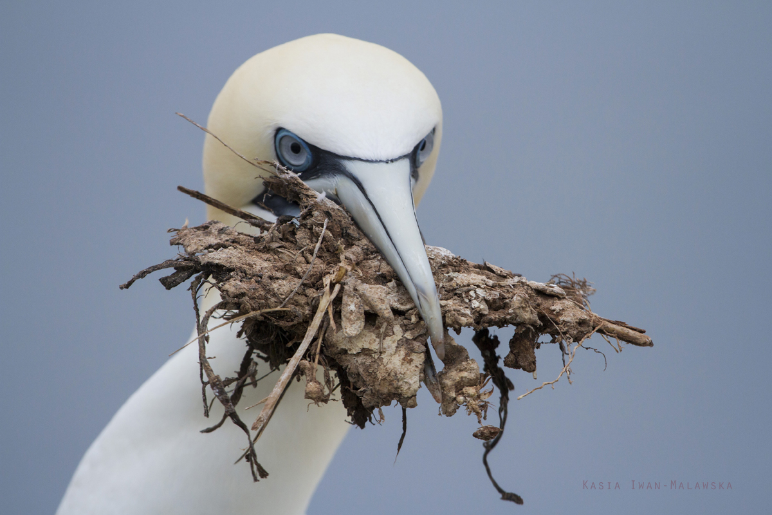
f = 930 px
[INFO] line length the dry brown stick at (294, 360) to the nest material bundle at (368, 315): 3.2 cm
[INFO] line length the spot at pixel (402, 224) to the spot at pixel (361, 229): 2.0 cm
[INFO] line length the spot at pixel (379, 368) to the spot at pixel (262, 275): 5.0 cm
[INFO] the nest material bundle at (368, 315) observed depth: 32.0 cm
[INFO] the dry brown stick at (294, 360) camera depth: 30.4 cm
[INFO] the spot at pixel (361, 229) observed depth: 33.9 cm
